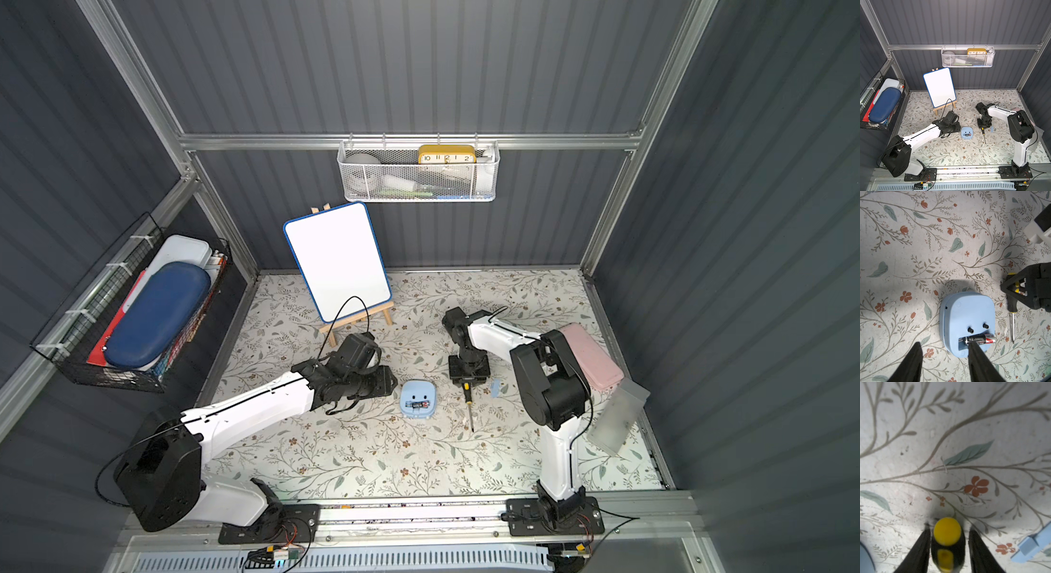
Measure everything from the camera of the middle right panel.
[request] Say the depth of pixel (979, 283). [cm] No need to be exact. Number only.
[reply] 22
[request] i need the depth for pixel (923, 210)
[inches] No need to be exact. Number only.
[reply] 6
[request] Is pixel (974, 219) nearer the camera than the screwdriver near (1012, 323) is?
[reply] yep
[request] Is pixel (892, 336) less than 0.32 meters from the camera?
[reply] yep
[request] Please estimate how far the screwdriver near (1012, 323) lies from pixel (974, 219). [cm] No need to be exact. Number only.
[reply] 23
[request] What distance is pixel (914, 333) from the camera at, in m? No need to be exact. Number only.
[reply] 0.16
